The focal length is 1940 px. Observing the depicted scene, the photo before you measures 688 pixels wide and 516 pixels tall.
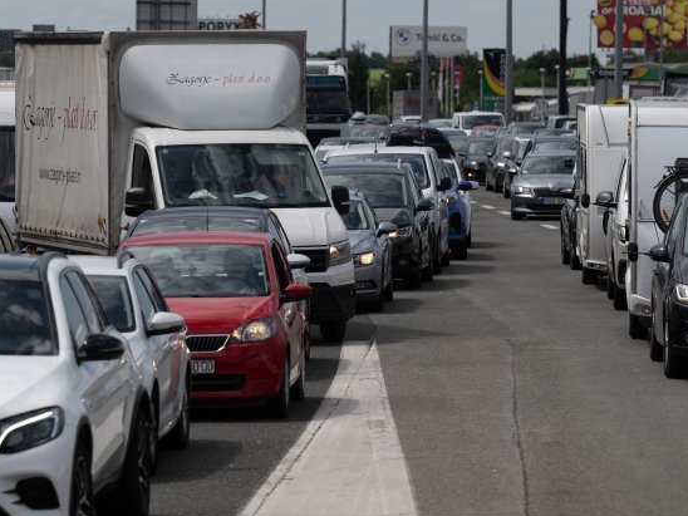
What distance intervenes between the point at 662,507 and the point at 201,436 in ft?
15.0

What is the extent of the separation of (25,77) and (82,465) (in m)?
17.9

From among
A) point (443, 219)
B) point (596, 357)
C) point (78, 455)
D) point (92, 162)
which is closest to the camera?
point (78, 455)

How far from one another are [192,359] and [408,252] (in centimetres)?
1414

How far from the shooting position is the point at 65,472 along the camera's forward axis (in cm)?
880

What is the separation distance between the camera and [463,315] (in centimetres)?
2545

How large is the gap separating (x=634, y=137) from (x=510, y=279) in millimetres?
8826

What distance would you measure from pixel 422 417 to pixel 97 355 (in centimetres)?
625

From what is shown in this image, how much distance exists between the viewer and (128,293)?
1304 cm

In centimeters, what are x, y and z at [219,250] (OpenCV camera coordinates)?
(-108, -6, 1681)

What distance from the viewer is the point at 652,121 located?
77.8 feet

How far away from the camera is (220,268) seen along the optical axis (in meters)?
16.6

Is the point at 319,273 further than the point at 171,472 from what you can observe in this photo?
Yes

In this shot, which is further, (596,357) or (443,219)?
(443,219)

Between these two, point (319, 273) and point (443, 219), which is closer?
point (319, 273)

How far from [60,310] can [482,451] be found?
4.61 metres

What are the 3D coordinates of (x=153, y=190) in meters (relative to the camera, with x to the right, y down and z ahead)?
(-2.20, -0.78, 22.47)

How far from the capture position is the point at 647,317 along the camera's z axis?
21.7 meters

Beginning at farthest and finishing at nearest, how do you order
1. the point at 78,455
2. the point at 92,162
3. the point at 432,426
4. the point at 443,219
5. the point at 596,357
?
the point at 443,219 → the point at 92,162 → the point at 596,357 → the point at 432,426 → the point at 78,455

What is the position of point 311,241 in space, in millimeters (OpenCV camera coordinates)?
(-366, -186, 22213)

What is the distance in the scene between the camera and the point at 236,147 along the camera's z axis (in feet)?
75.3

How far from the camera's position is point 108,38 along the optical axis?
919 inches

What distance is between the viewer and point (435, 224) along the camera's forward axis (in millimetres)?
32317
